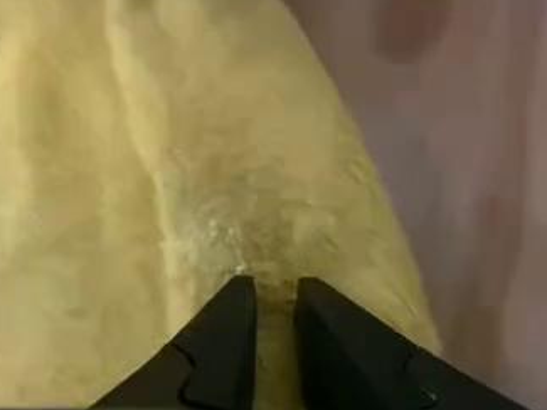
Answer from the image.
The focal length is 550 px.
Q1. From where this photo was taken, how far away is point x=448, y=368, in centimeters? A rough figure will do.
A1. 7cm

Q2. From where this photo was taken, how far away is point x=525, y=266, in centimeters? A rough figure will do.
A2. 14cm

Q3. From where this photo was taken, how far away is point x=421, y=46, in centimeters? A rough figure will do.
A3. 15cm

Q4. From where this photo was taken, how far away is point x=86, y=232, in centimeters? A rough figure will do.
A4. 13cm

